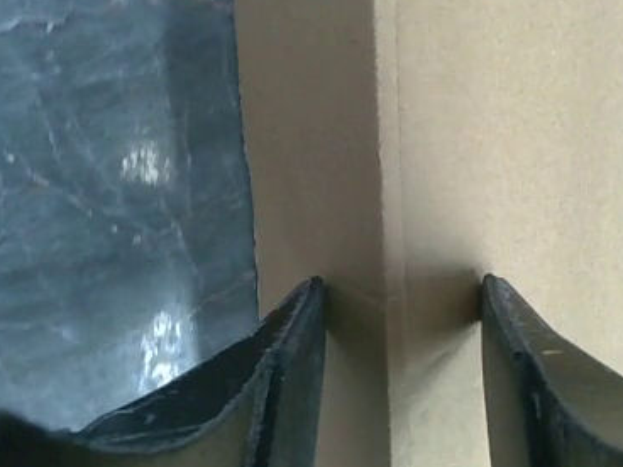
sideways offset of the cardboard near (588, 93) from fingertips	1.7 inches to the right.
the cardboard near (588, 93) offset from the jaw tips along pointing direction	1.5 inches.
